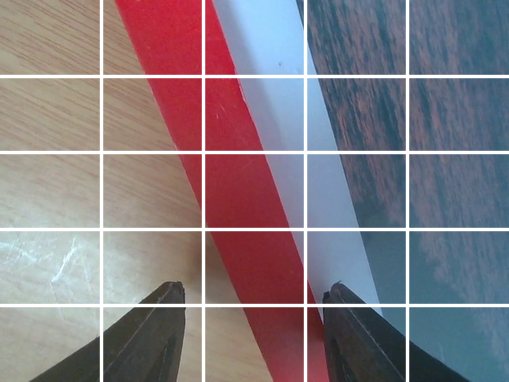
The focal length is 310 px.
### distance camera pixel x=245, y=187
Roughly 8.0 centimeters.

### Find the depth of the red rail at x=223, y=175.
Roughly 7.9 centimeters.

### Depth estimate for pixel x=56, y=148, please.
Roughly 9.2 centimeters.

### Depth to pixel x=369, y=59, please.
Roughly 8.8 centimeters.

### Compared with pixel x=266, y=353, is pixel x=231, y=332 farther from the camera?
Yes.

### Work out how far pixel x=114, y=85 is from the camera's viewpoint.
Roughly 9.0 centimeters.

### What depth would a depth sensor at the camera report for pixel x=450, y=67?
Roughly 9.3 centimeters.

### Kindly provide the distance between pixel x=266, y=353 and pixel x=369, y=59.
Roughly 9.0 centimeters.

